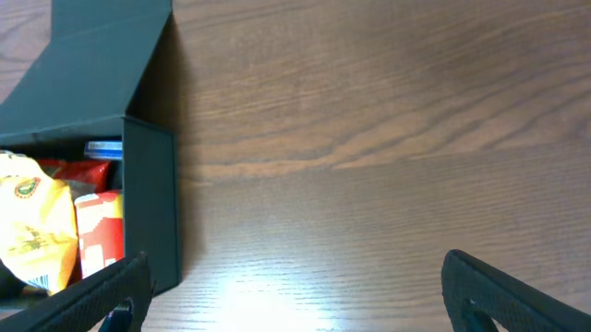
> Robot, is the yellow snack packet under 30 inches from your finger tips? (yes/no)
Yes
